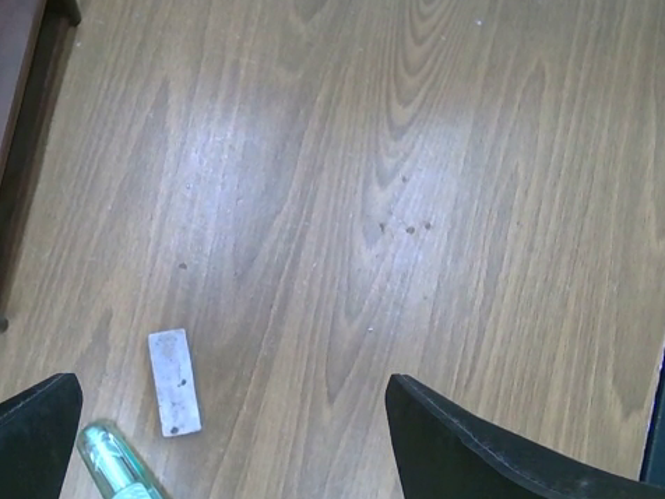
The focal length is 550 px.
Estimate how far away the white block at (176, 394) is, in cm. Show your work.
True span ≈ 5.4 cm
Edge pixels: (166, 332), (183, 434)
Apparent span = √((183 − 166)² + (434 − 332)²) = 103 px
Depth = focal length × true span / apparent span = 550 × 5.4 / 103 = 28.8 cm
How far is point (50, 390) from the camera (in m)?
0.13
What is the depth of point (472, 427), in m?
0.10
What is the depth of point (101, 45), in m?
0.31
